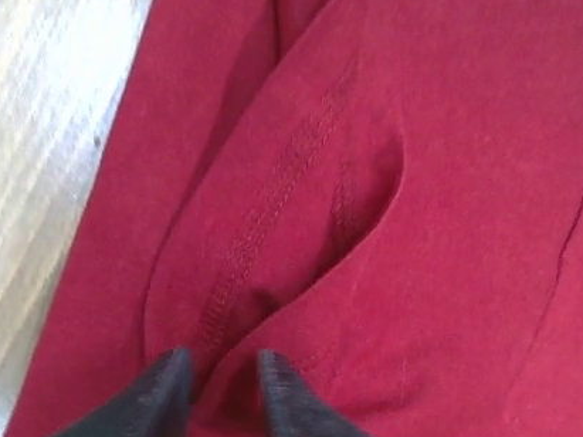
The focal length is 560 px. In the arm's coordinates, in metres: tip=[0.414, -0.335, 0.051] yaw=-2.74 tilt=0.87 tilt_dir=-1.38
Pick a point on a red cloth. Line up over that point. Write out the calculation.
Red cloth: pixel (400, 170)
Going straight down, the gripper lands at: (210, 351)
Offset right in the image ~ 0.065 m
Offset up in the image ~ 0.057 m
Image right, in the arm's axes = (cos(yaw), sin(yaw)) = (cos(-2.74), sin(-2.74)) = (-0.920, -0.391)
Image up, in the arm's axes = (-sin(yaw), cos(yaw)) = (0.391, -0.920)
Move = offset right * image right + offset up * image up = 0.065 * (-0.920, -0.391) + 0.057 * (0.391, -0.920) = (-0.038, -0.078) m
Goal = tip + move = (0.414, -0.335) + (-0.038, -0.078) = (0.376, -0.413) m
Length of the move = sqrt((-0.038)**2 + (-0.078)**2) = 0.087 m
Lined up before moving (within 0.02 m)? 0.087 >= 0.02, so no
